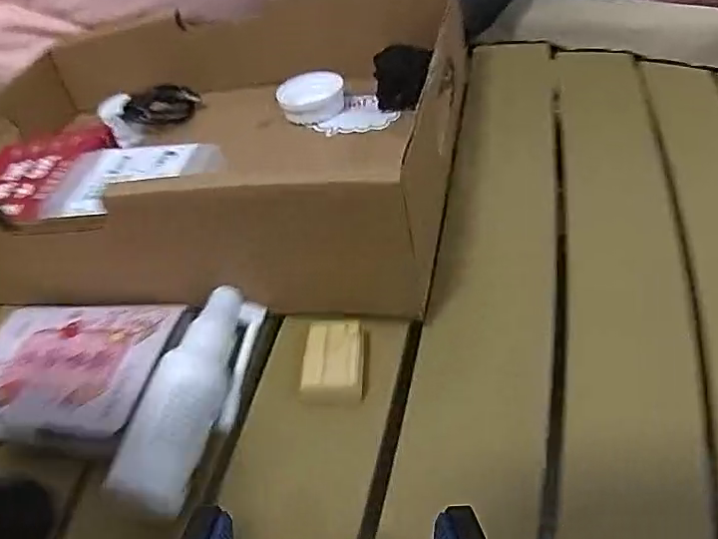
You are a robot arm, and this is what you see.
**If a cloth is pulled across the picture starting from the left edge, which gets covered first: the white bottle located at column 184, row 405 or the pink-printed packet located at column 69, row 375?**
the pink-printed packet

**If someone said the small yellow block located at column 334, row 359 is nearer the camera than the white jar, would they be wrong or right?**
right

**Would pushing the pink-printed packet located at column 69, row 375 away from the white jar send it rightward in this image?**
no

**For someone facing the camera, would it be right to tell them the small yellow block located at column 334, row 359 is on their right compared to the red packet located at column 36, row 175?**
no

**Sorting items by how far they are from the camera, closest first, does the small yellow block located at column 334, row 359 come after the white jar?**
no

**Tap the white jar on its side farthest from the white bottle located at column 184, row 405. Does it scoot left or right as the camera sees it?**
left

